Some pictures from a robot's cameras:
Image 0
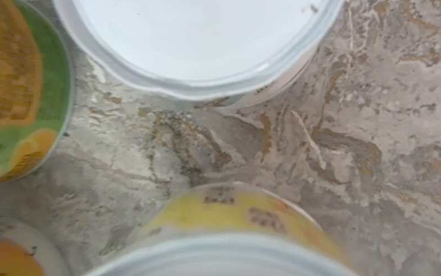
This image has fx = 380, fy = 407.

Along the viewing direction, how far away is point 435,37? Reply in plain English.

About 13.4 centimetres from the camera.

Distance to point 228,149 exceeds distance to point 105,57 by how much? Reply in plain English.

Estimated 5.6 centimetres.

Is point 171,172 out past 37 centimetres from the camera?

No.

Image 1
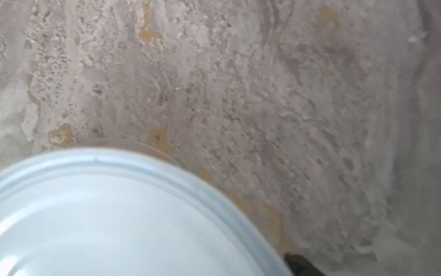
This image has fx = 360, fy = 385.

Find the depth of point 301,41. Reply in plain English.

Roughly 13.6 centimetres.

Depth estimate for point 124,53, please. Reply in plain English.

The camera is 12.1 centimetres from point 124,53.

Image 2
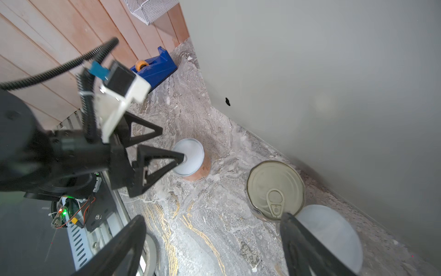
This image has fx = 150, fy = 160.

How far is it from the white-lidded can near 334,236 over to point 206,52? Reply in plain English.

Somewhere around 30.3 centimetres.

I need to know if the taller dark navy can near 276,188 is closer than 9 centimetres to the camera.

No.

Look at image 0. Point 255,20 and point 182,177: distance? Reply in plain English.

Just about 7.9 centimetres.

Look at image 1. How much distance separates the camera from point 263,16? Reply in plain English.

Looks like 13.3 centimetres.

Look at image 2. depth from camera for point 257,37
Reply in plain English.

16.9 centimetres.

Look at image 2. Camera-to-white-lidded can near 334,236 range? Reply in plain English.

That's 18.4 centimetres.

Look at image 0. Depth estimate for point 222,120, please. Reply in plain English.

Roughly 14.5 centimetres.

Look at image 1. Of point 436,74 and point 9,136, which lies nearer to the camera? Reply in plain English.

I'd say point 9,136.

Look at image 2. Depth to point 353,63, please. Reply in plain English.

I'd estimate 12.1 centimetres.

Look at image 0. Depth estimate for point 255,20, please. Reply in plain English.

8.3 centimetres.

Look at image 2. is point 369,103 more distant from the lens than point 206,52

No.

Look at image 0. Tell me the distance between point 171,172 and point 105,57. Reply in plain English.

About 6.7 centimetres, straight-line.

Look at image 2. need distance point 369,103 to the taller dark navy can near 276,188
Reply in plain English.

Estimated: 12.7 centimetres.

